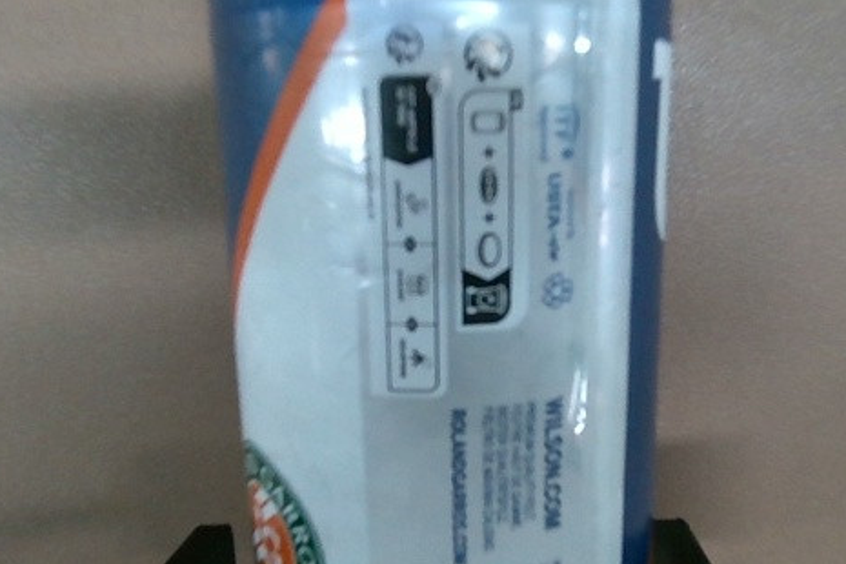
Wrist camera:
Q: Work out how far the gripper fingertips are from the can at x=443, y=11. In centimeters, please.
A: Distance is 11.9 cm.
